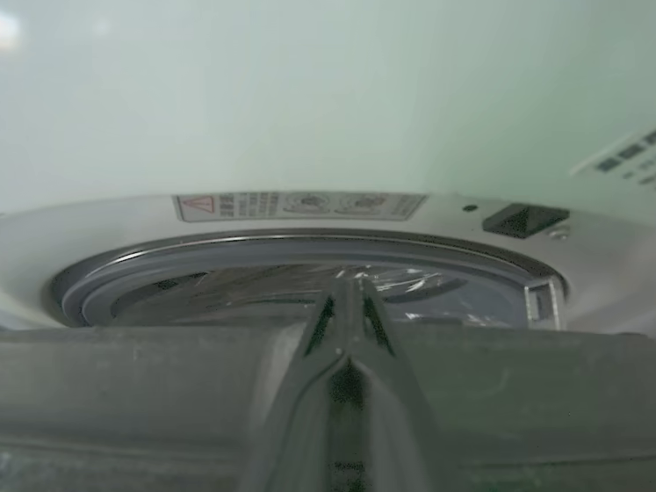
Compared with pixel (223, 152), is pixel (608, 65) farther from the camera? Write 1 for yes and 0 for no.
0
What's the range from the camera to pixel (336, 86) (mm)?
76 millimeters.
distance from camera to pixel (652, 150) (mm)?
89 millimeters.
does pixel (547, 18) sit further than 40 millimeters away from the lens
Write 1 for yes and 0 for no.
1
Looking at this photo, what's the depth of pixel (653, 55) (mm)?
65 millimeters.
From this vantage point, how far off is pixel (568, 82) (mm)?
71 millimeters.
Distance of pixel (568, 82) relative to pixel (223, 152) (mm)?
66 millimeters.
